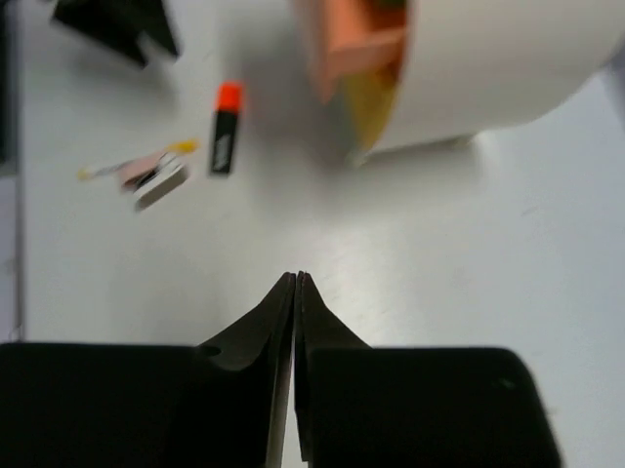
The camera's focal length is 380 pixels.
Operator: From the point at <585, 40>, how far is the cabinet near <488, 58>?
Robot: about 2.9 inches
Operator: From the point at <461, 288>, how far is the point at <543, 383>?
Robot: about 4.8 inches
Operator: From the point at <202, 177>, how far is the point at <595, 365>?
Robot: about 17.9 inches
Operator: From the point at <452, 114>, how far is the point at <88, 109>?
Robot: about 15.1 inches
Operator: Estimate the camera's range to the cabinet near <488, 58>.
Robot: about 9.7 inches
Operator: Depth of the point at <88, 109> from the viewer?
Robot: about 16.6 inches
Operator: Need depth of the point at <452, 114> from the camera.
Robot: about 11.7 inches
Operator: I'd like to know which is nearer the camera: the point at <585, 40> or the point at <595, 365>.
Robot: the point at <585, 40>
